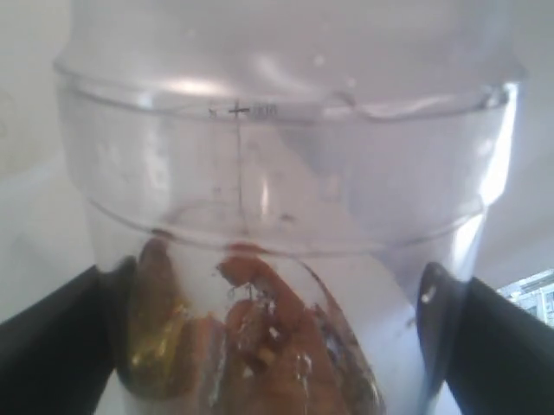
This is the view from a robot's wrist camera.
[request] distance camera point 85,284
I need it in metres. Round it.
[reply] ~0.10 m.
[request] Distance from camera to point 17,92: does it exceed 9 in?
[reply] Yes.
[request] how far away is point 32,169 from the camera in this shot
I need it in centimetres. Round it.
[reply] ~30 cm.
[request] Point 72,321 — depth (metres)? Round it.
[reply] ~0.09 m.
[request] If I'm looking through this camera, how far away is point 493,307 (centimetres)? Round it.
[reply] ~9 cm.
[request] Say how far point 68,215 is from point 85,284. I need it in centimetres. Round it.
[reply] ~23 cm.
